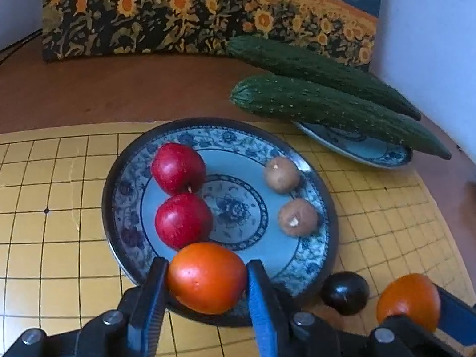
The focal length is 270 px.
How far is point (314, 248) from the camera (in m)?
0.160
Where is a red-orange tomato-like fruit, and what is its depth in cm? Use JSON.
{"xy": [207, 276], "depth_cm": 10.5}
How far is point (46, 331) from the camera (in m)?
0.111
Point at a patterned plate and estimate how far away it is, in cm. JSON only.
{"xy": [234, 150], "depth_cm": 20.3}
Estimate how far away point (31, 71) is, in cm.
24.9
